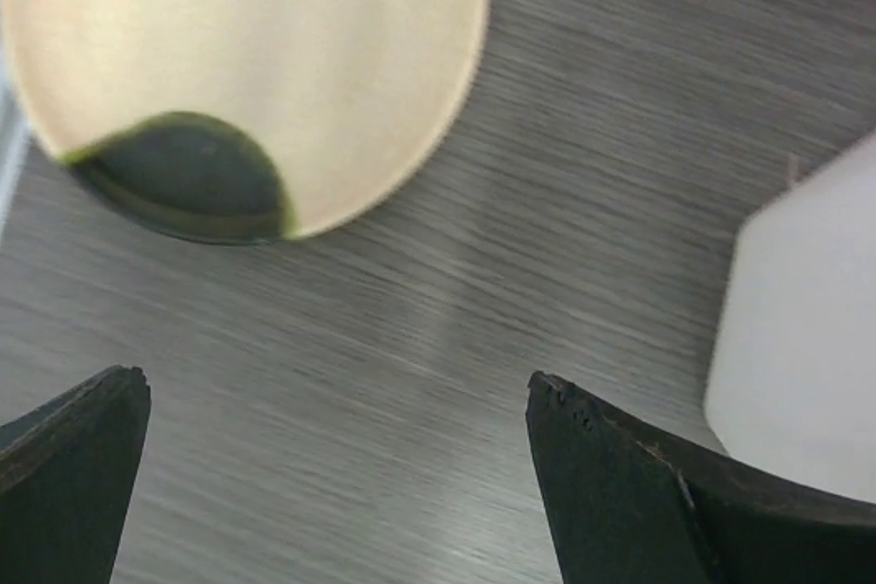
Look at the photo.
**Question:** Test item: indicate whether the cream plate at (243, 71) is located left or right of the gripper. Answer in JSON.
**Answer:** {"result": "left"}

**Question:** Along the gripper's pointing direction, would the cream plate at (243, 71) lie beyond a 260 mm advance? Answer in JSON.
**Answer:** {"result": false}

